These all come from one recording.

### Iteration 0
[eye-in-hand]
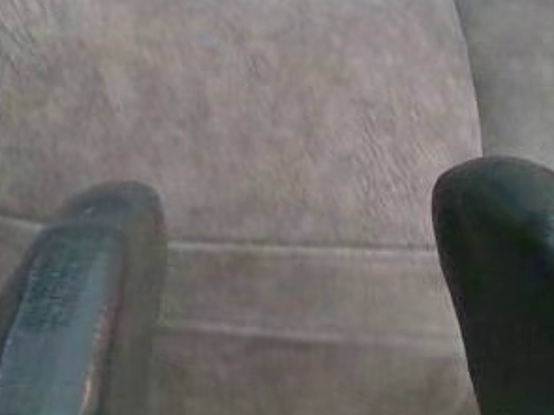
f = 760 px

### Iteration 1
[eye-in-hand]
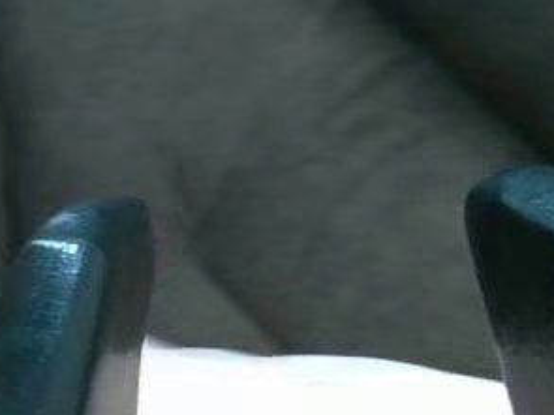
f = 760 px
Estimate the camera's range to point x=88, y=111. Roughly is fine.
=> 47 cm.
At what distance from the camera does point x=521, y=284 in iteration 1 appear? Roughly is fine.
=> 9 cm.
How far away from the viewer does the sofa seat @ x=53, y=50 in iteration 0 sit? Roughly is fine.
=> 28 cm.
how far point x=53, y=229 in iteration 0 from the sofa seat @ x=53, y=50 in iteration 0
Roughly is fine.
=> 23 cm.
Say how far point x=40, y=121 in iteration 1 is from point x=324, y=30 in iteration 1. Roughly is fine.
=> 19 cm.
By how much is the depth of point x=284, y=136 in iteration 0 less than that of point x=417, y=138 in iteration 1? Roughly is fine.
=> 14 cm.
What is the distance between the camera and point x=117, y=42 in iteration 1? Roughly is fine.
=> 46 cm.
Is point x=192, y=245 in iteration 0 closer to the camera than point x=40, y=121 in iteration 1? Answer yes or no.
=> Yes.
